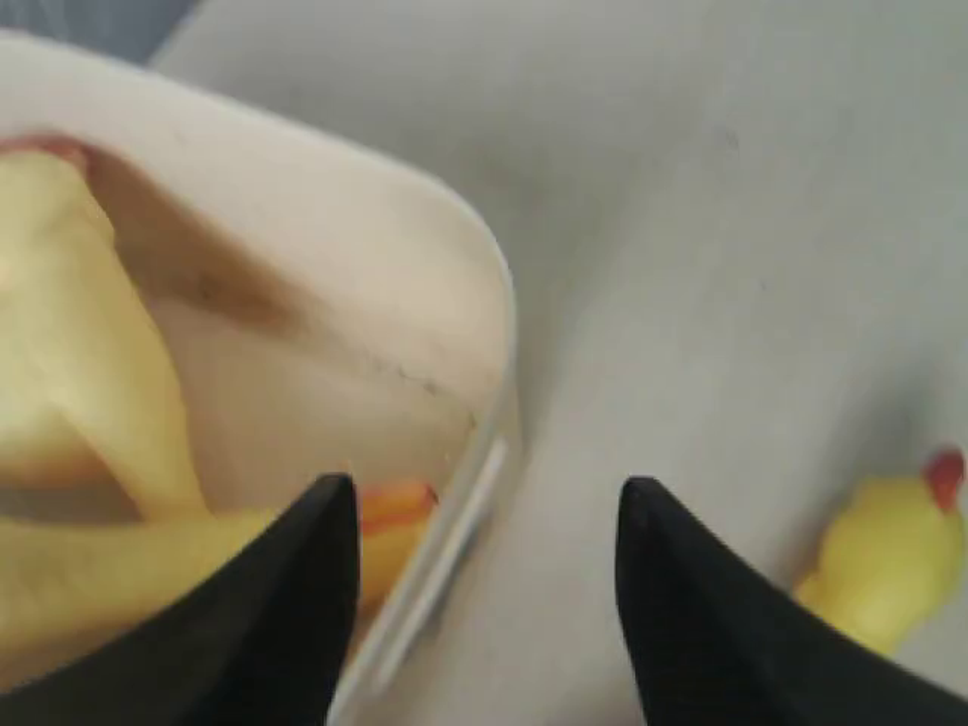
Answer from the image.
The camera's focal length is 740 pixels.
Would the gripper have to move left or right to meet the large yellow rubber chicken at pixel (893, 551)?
right

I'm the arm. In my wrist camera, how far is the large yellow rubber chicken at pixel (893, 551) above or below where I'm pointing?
down by 0.062 m

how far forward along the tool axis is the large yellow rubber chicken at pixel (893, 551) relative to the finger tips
around 0.077 m

